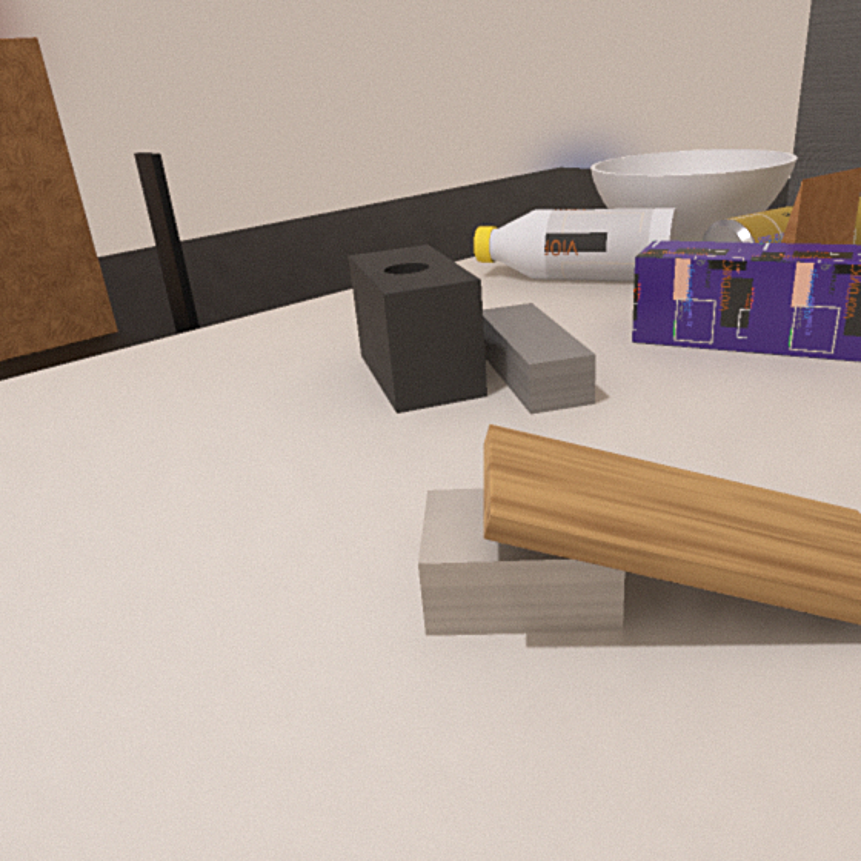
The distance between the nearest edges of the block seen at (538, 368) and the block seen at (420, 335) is 0.6 inches.
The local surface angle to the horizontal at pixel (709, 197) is 65 deg.
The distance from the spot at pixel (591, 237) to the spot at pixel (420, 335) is 9.9 inches.
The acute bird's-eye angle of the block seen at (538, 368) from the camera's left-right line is 79 deg.
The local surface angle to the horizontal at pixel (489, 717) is 0 deg.
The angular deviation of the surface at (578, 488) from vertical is 72 deg.
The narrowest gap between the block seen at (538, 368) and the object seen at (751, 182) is 8.4 inches.
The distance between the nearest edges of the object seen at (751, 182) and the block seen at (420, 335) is 9.3 inches.
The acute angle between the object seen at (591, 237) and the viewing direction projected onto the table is 65 deg.
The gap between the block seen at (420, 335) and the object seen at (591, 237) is 5.8 inches.
